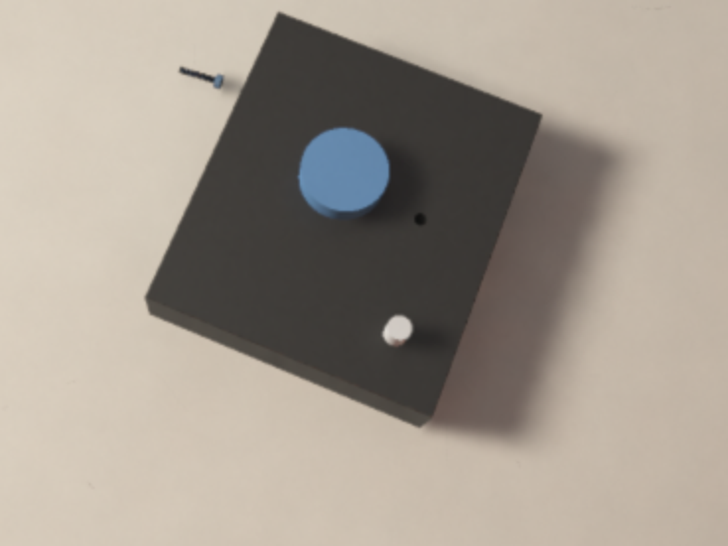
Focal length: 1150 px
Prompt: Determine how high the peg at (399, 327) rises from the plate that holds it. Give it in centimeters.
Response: 1 centimeter

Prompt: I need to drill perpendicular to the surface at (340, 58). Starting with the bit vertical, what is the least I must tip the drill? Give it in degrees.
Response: 0 degrees

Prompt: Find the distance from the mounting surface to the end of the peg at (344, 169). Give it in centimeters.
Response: 1 centimeter

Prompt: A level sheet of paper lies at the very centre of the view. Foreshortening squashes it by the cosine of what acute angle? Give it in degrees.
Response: 16 degrees

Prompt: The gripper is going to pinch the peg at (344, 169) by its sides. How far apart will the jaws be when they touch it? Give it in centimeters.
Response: 3 centimeters

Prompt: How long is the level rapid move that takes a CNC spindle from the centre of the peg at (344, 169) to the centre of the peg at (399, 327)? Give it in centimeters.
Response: 6 centimeters

